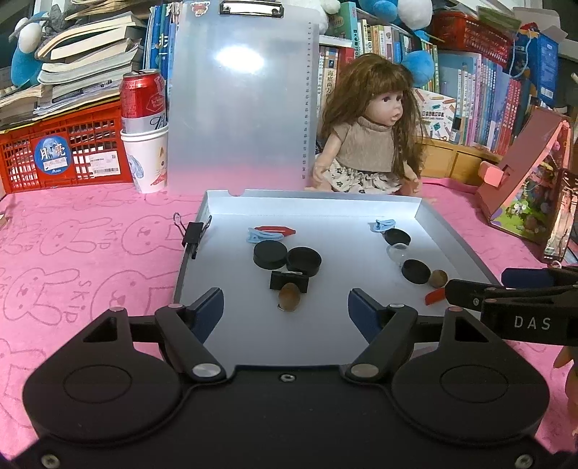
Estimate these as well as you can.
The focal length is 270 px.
Measured from the camera, point <180, 53> is 32.3 centimeters away.
The camera sees point <267, 287> at a depth of 23.7 centimeters.
Point <371, 4> lies at roughly 36.6 centimeters from the camera.
The distance from the camera to point <399, 270> is 27.3 centimeters.
The distance between the camera and point <123, 117> comes out to 30.0 centimeters.
